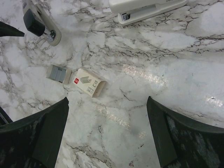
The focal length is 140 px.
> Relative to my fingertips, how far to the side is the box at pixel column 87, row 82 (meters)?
0.035 meters left
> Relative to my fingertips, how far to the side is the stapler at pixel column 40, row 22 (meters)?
0.134 meters left
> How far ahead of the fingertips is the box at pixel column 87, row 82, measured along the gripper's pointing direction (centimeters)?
7.0 centimeters
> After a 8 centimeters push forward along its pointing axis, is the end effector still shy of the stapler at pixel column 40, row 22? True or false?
True
